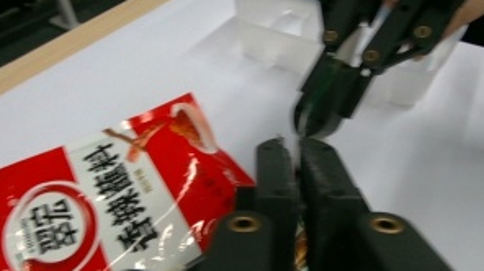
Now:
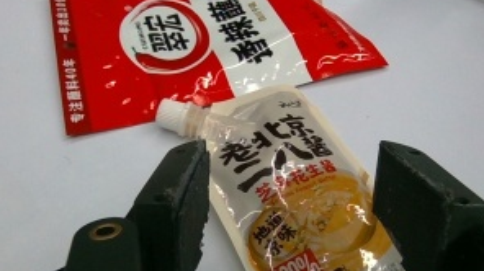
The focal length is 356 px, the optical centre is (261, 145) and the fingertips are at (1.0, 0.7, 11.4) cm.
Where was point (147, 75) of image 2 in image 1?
out of view
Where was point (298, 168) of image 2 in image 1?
out of view
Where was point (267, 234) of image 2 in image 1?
out of view
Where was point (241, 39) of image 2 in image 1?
[128, 221]
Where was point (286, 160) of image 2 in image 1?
out of view
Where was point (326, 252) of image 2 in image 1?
out of view
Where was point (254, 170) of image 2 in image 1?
out of view
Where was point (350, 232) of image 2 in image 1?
out of view
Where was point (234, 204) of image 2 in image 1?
out of view
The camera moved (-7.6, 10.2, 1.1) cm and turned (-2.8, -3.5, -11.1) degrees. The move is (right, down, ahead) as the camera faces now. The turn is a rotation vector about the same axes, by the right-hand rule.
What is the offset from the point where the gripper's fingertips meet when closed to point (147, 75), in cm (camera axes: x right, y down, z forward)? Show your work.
Match in image 1: out of view, so can't triangulate
Depth by eye ≈ 23.7 cm
Right of the camera = (x - centre x) × depth / focal length = (147 - 261) × 23.7 / 356 = -7.6 cm
Down from the camera = (y - centre y) × depth / focal length = (75 - 145) × 23.7 / 356 = -4.7 cm
Offset = (right, down, depth) - fingertips = (-7.6, -4.7, 23.7) - (1.0, 0.7, 11.4) = (-8.6, -5.4, 12.3) cm
If I closed now, would that point be between the fingertips? no
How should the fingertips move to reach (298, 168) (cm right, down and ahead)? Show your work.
Match in image 1: out of view, so can't triangulate
Depth by eye ≈ 18.3 cm
Right of the camera = (x - centre x) × depth / focal length = (298 - 261) × 18.3 / 356 = 1.9 cm
Down from the camera = (y - centre y) × depth / focal length = (168 - 145) × 18.3 / 356 = 1.2 cm
Offset = (right, down, depth) - fingertips = (1.9, 1.2, 18.3) - (1.0, 0.7, 11.4) = (0.9, 0.5, 6.9) cm
If I closed now, would that point be between the fingertips? no
